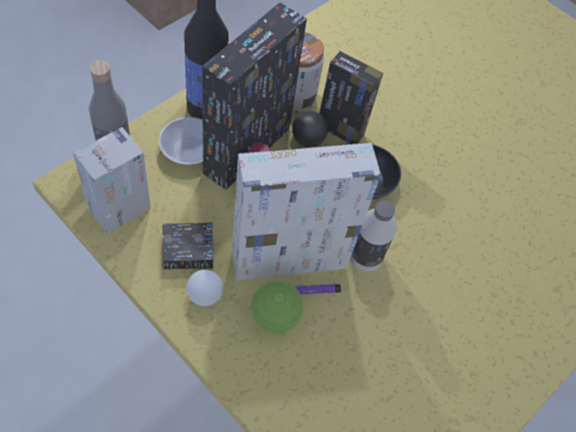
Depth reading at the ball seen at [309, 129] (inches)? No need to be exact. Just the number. 49
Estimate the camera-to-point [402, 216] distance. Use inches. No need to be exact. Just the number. 49
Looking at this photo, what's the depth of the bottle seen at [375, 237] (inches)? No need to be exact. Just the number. 43
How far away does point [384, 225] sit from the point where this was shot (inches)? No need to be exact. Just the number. 43
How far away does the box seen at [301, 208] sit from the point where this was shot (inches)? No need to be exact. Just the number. 39
